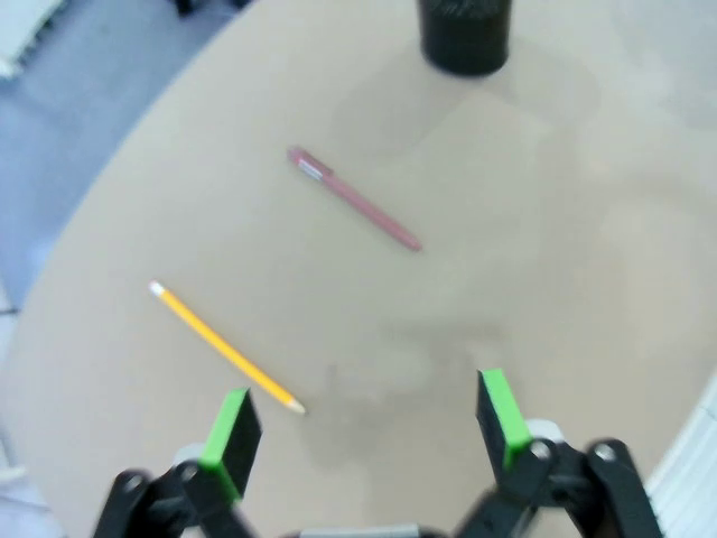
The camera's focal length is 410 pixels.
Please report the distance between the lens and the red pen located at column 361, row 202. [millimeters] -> 313 mm or so.
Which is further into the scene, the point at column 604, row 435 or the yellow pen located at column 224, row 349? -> The yellow pen located at column 224, row 349 is farther.
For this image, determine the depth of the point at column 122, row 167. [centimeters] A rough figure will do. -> I'd estimate 39 cm.
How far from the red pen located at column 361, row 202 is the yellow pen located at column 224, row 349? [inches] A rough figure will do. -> Roughly 6 in.
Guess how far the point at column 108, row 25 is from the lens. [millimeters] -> Close to 2017 mm.
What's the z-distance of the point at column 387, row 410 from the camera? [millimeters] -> Maybe 284 mm.
